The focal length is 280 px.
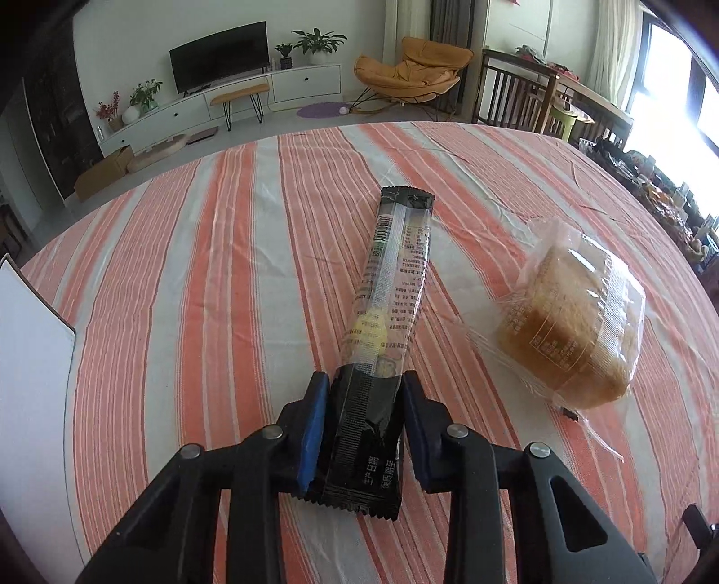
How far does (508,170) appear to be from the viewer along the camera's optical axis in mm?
263

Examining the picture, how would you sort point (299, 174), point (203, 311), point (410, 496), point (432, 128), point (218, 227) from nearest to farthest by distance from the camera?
point (410, 496) < point (203, 311) < point (218, 227) < point (299, 174) < point (432, 128)

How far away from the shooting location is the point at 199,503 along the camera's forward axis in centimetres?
4.7

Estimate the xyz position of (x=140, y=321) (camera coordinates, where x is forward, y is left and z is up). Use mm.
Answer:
(146, 154, -9)

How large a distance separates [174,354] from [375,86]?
1825 millimetres

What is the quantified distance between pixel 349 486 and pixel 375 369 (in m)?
0.049

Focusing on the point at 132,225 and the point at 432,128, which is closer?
the point at 132,225

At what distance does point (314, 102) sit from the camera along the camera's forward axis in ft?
6.261

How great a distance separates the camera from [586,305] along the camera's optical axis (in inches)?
3.79

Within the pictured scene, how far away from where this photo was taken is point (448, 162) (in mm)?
259

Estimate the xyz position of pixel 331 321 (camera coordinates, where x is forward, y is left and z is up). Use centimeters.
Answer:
(14.9, 1.7, -0.7)

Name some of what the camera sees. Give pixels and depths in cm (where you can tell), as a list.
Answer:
- striped tablecloth [179, 314]: 15.0 cm
- white board [31, 382]
- orange chair [413, 67]
- television [220, 55]
- long snack packet [386, 314]: 12.8 cm
- bagged bread loaf [579, 333]: 9.1 cm

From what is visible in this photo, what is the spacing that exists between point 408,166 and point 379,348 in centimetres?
20.9

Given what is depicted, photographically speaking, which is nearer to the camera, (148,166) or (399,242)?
(399,242)

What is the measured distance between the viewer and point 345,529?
9.1 centimetres

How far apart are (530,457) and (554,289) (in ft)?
0.251

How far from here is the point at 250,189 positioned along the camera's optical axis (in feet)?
0.743

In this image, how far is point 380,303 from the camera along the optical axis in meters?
0.131
